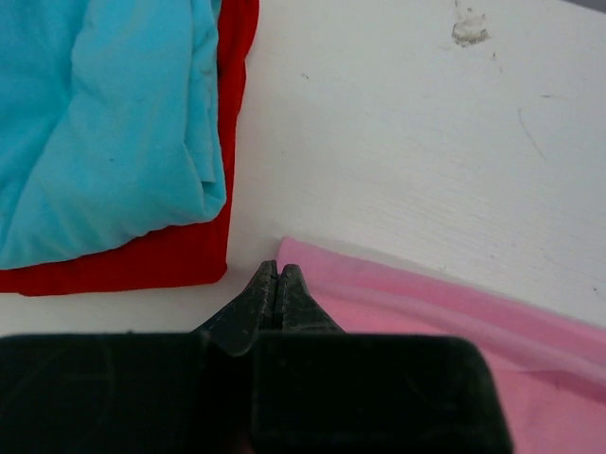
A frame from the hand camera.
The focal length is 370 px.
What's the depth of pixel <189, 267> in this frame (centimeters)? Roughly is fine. ~19 centimeters
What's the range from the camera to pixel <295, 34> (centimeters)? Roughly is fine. ~26 centimeters
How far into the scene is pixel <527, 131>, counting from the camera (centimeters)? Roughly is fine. ~24 centimeters
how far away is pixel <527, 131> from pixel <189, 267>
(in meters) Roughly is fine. ~0.23 meters
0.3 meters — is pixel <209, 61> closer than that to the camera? yes
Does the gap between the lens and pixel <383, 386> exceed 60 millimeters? no
